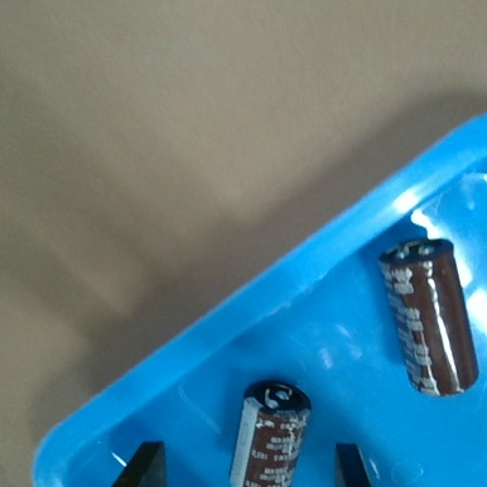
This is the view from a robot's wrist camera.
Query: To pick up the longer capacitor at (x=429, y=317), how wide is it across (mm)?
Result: Roughly 28 millimetres.
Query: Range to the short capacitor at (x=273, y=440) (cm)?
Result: Roughly 20.8 centimetres.
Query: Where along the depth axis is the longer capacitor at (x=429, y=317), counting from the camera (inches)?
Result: Roughly 7.5 inches.
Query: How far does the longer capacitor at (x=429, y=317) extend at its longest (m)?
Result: Roughly 0.065 metres.
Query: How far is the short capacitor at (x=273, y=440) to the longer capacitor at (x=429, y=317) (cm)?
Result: Roughly 8.3 centimetres.
